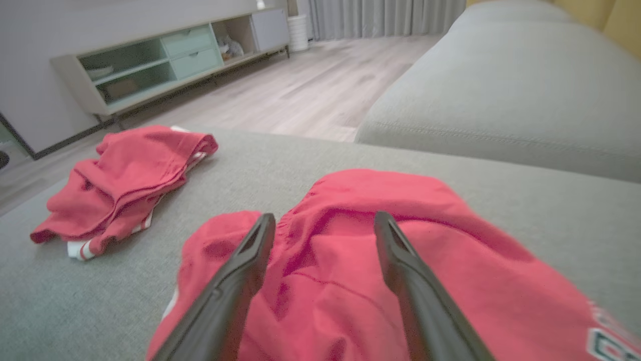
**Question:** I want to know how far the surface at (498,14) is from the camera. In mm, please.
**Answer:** Around 1264 millimeters.

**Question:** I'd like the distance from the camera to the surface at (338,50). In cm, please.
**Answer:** Around 270.6 centimeters.

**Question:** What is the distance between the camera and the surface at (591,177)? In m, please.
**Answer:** Around 0.224 meters.

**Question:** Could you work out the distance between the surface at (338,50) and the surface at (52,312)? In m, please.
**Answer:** About 3.093 meters apart.

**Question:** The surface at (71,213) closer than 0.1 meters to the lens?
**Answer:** no

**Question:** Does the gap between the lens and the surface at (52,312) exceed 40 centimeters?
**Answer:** no

